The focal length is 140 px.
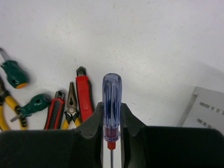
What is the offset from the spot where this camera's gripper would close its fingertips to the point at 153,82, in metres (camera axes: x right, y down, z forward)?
(0.089, -0.030, 0.156)

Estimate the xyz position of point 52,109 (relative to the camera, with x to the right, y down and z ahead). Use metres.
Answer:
(-0.131, 0.053, 0.295)

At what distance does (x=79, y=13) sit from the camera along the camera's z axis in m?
0.28

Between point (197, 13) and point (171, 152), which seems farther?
point (197, 13)

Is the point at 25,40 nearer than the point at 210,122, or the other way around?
the point at 210,122

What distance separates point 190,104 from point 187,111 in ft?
0.06

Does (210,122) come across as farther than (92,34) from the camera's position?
No

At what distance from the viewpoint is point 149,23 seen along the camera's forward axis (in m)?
0.29

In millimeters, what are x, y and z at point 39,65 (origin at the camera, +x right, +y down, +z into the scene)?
(-162, -41, 296)

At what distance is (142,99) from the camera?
0.31 m

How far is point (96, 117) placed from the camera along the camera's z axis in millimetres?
100

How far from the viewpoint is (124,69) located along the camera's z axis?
0.986 feet

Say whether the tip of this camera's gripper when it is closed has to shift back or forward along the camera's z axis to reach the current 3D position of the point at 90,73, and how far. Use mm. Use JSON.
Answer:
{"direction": "forward", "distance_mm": 152}

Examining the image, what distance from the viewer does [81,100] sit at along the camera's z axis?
0.949ft

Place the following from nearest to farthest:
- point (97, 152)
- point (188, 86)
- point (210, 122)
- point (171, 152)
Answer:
point (171, 152), point (97, 152), point (210, 122), point (188, 86)

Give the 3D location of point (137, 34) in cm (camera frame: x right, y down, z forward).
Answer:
(5.0, -10.6, 29.2)

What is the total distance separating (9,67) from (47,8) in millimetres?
142

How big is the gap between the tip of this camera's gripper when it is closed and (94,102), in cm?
16.6

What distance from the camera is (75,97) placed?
0.30m

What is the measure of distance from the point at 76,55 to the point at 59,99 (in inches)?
3.92

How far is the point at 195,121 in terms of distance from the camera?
0.26 metres

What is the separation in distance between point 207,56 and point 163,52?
0.10 meters

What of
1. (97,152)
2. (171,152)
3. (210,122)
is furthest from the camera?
(210,122)

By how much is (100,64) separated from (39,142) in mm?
273

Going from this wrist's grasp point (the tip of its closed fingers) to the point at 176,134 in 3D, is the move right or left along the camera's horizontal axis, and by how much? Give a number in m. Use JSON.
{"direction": "right", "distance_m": 0.017}

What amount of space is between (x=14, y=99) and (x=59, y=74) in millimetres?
117

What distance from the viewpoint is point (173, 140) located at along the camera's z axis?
3.2cm
